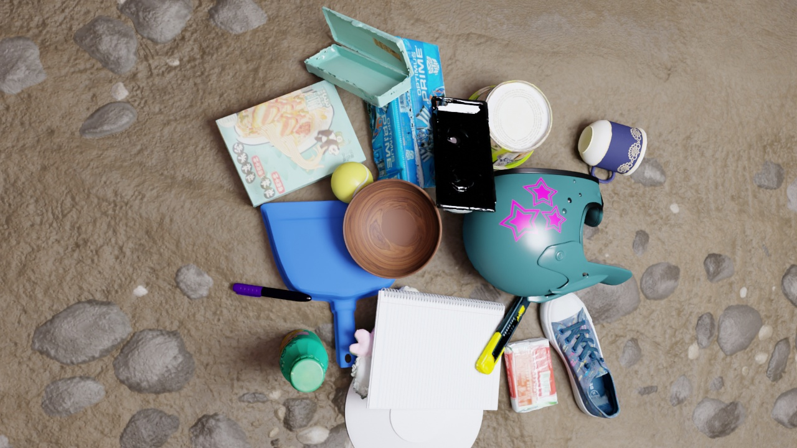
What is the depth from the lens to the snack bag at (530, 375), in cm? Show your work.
Edge pixels: (525, 339), (535, 410)
Physical size across the line of sight ≈ 12.1 cm
Size in the image = √((535 − 525)² + (410 − 339)²) = 72 px
Focal length ≈ 570 px
Distance from the camera = focal length × physical size ÷ size in the image = 570 × 12.1 ÷ 72 = 95.8 cm
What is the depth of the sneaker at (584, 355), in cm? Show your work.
Edge pixels: (557, 297), (600, 417)
Physical size across the line of sight ≈ 21.6 cm
Size in the image = √((600 − 557)² + (417 − 297)²) = 127 px
Distance from the camera = focal length × physical size ÷ size in the image = 570 × 21.6 ÷ 127 = 96.9 cm
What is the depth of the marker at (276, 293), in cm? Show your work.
Edge pixels: (231, 288), (311, 298)
Physical size across the line of sight ≈ 12.3 cm
Size in the image = √((311 − 231)² + (298 − 288)²) = 81 px
Distance from the camera = focal length × physical size ÷ size in the image = 570 × 12.3 ÷ 81 = 86.6 cm
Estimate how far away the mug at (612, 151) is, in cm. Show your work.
Edge pixels: (577, 148), (646, 148)
Physical size across the line of sight ≈ 12.2 cm
Size in the image = 646 − 577 = 69 px
Distance from the camera = focal length × physical size ÷ size in the image = 570 × 12.2 ÷ 69 = 100.8 cm
